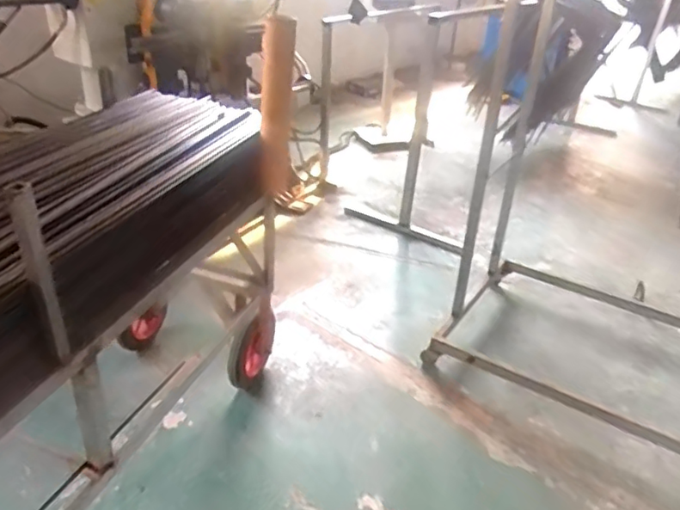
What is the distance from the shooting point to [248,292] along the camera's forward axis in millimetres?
1958

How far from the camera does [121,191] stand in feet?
4.43

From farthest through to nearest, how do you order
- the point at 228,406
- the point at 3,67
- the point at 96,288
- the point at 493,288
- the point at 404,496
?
the point at 493,288
the point at 3,67
the point at 228,406
the point at 404,496
the point at 96,288

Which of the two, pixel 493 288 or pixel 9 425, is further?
pixel 493 288

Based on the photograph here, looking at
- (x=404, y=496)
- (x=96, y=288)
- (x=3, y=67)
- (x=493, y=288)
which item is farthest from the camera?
(x=493, y=288)

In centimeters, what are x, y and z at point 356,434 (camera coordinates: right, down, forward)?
(5.4, 60.2, 196.7)

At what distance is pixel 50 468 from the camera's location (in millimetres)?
1678

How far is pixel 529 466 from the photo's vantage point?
6.120 feet

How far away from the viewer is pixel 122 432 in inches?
54.78

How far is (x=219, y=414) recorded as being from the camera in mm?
1947

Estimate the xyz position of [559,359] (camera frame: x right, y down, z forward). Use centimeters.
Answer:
(88.3, 41.9, 237.1)

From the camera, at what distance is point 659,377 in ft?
7.77

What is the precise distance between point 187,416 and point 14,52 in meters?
1.52

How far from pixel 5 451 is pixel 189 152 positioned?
1.02 meters

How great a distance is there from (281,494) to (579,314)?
158.5 cm

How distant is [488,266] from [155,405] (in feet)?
5.67

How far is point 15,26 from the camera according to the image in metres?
2.08

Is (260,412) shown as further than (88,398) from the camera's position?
Yes

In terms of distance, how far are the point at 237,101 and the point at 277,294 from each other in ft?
3.02

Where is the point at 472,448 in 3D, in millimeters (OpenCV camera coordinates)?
(438, 640, 1947)

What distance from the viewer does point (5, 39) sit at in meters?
2.11

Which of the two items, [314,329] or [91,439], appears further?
[314,329]

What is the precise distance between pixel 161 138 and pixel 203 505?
1.03m
